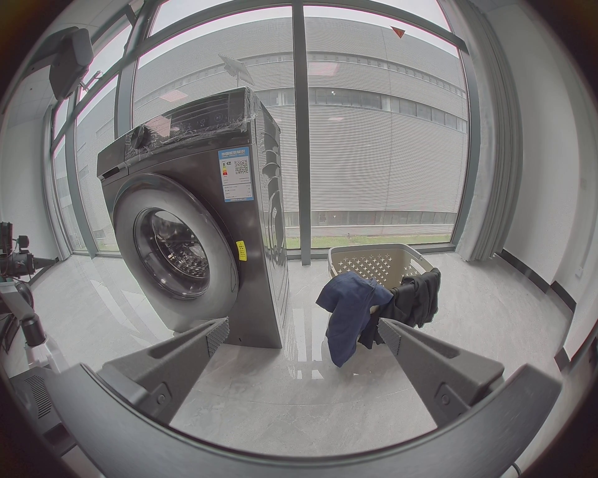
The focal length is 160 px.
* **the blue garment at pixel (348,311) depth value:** 16 inches
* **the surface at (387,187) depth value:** 42 inches
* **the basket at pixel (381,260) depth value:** 27 inches
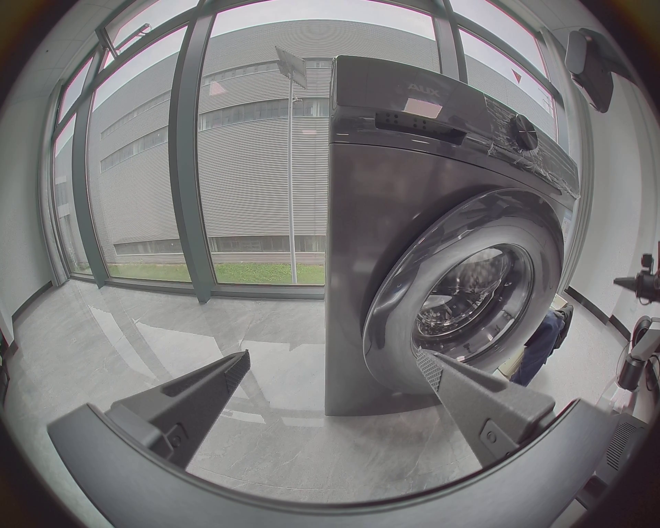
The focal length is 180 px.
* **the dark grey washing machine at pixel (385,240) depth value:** 9 inches
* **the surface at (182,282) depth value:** 43 inches
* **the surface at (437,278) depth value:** 9 inches
